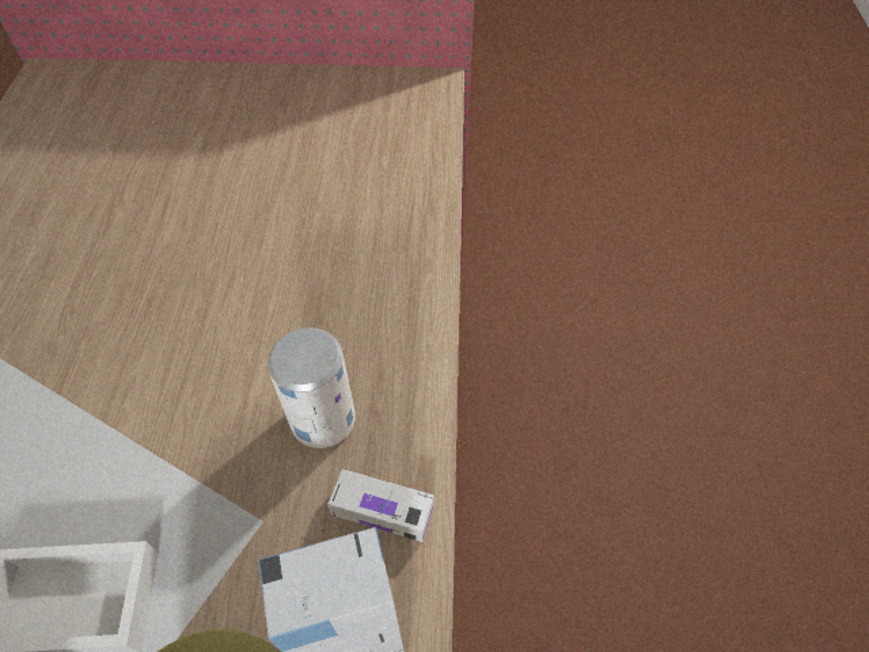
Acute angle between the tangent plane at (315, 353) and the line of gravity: 90 degrees
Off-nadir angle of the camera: 35 degrees
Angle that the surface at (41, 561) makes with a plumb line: 8 degrees
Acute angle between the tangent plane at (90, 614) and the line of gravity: 90 degrees
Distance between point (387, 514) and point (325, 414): 105 millimeters
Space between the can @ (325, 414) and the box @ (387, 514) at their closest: 37 millimeters
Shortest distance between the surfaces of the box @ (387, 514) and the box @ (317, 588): 68 millimeters
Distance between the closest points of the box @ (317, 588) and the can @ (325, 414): 170 millimeters
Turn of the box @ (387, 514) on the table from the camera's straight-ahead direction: 73 degrees
